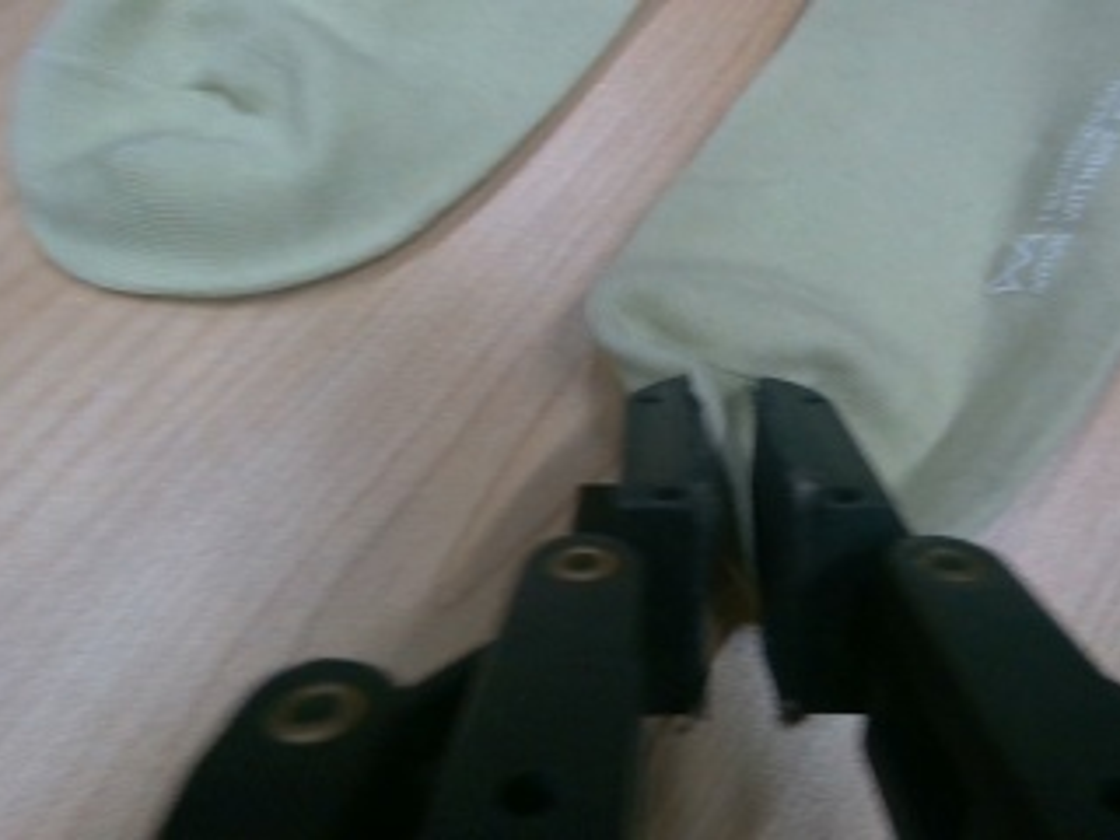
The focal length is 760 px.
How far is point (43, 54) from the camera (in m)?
0.122
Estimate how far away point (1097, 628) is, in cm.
11.2
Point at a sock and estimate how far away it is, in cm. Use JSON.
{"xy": [250, 134], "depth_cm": 12.2}
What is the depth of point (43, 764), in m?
0.093
